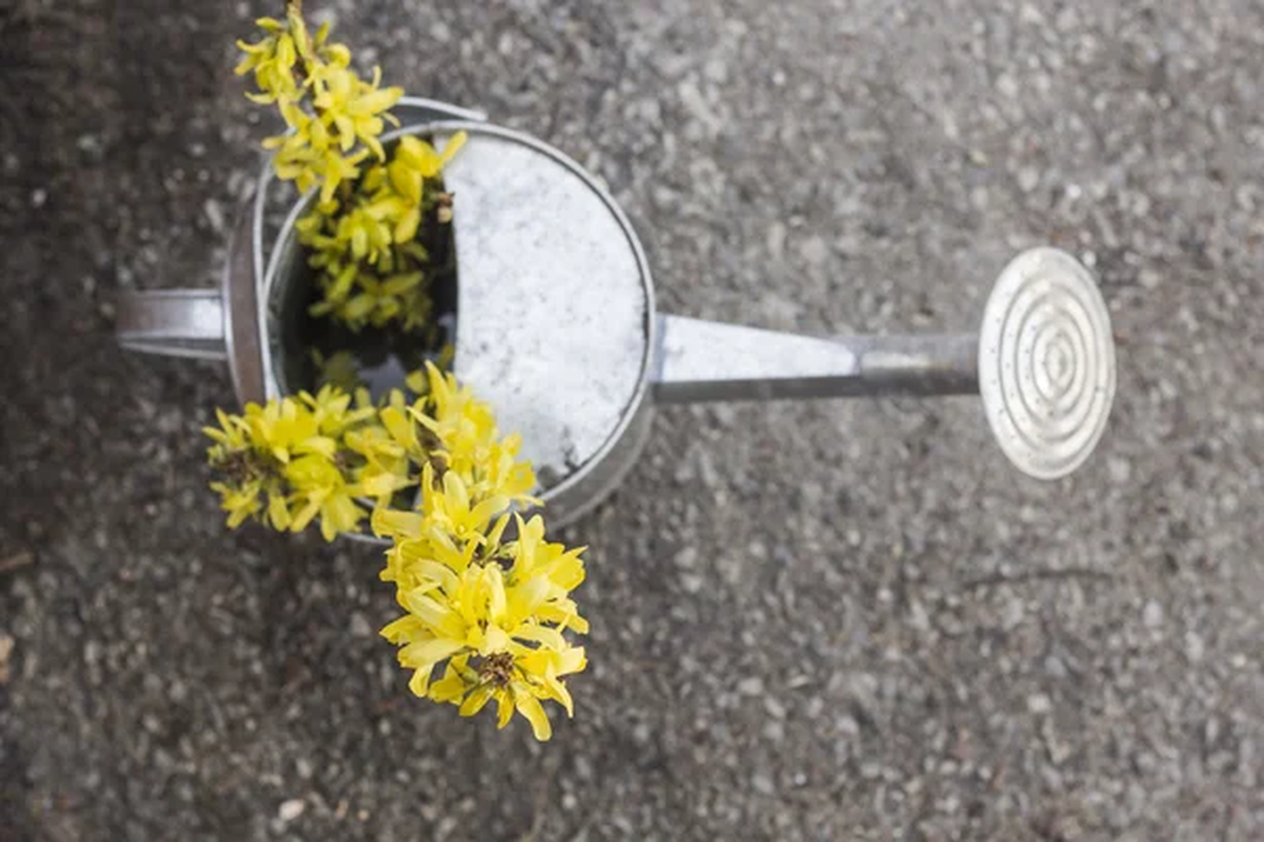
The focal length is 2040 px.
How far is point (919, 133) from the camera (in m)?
1.098
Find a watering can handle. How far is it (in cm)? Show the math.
Pixel: (173, 323)
Edges: (119, 318), (222, 327)
Span in pixels = √((222 - 119)² + (327 - 318)²) = 103 px
True span ≈ 4.3 cm
Distance = focal length × true span / span in pixels = 2040 × 4.3 / 103 = 85.2 cm
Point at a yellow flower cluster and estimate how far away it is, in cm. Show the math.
Pixel: (435, 546)
Edges: (283, 398), (574, 672)
Span in pixels = √((574 - 283)² + (672 - 398)²) = 400 px
True span ≈ 14.2 cm
Distance = focal length × true span / span in pixels = 2040 × 14.2 / 400 = 72.4 cm
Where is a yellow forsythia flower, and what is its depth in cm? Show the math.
Pixel: (348, 175)
Edges: (289, 11), (411, 327)
Span in pixels = √((411 - 289)² + (327 - 11)²) = 339 px
True span ≈ 13.6 cm
Distance = focal length × true span / span in pixels = 2040 × 13.6 / 339 = 81.8 cm
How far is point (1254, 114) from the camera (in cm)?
113.0
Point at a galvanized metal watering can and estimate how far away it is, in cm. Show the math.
Pixel: (616, 335)
Edges: (135, 293), (1113, 377)
Span in pixels = √((1113 - 135)² + (377 - 293)²) = 982 px
True span ≈ 40.0 cm
Distance = focal length × true span / span in pixels = 2040 × 40.0 / 982 = 83.1 cm
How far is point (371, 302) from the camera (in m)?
0.860
